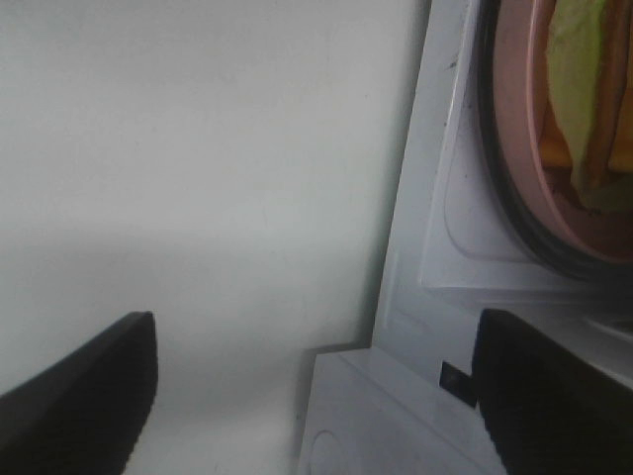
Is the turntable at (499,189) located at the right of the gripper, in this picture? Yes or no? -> Yes
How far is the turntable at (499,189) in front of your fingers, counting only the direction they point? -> Around 0.146 m forward.
